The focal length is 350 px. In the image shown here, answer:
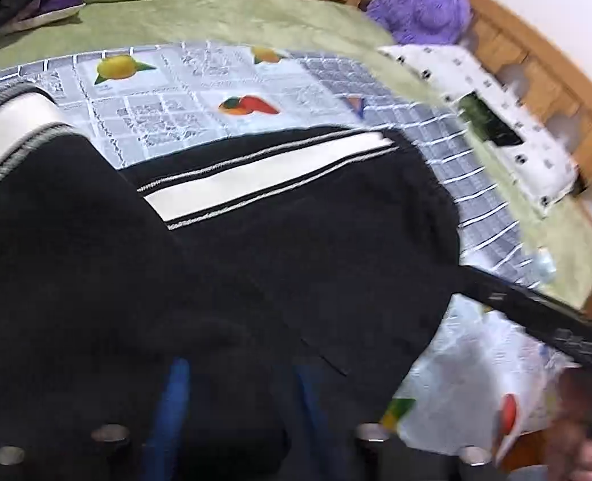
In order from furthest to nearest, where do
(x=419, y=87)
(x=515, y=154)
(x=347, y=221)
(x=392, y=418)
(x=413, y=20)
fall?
(x=413, y=20) > (x=419, y=87) > (x=515, y=154) > (x=347, y=221) > (x=392, y=418)

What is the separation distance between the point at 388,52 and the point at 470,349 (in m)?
0.925

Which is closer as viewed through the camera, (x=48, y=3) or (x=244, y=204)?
(x=244, y=204)

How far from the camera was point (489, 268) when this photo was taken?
0.432 m

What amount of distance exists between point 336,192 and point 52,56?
44.5 cm

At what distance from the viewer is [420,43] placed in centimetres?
103.4

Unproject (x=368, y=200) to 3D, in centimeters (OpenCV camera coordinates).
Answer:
(7.6, -4.3, 36.2)

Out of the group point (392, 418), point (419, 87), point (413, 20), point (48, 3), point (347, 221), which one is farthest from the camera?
point (413, 20)

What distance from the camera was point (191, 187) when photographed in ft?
0.895

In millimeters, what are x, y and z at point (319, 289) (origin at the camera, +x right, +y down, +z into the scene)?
(19, 38, 278)

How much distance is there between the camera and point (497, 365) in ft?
1.080

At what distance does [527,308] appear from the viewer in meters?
0.152

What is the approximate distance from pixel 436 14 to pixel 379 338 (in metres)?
1.179

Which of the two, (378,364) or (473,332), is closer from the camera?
(378,364)

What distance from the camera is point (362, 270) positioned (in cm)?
30.9

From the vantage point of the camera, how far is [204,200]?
0.892 feet

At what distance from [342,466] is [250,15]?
862mm

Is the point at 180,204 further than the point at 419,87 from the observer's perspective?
No

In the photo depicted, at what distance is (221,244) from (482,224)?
42.4 centimetres

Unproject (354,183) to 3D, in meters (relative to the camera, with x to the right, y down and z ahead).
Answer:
(0.062, -0.060, 0.364)

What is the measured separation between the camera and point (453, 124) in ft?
1.874

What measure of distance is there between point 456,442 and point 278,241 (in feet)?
0.791

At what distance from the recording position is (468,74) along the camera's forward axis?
36.67 inches
